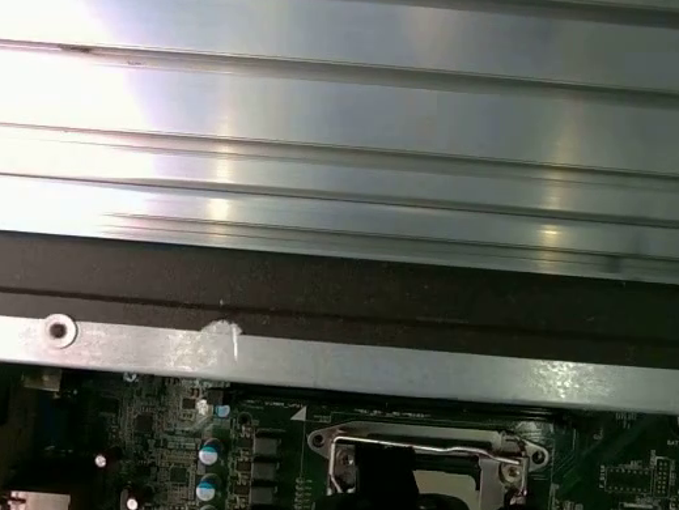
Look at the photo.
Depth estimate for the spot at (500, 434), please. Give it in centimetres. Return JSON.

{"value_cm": 21.5}

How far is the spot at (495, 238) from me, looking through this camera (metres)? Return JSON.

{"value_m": 0.242}

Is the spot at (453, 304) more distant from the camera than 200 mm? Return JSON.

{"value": false}

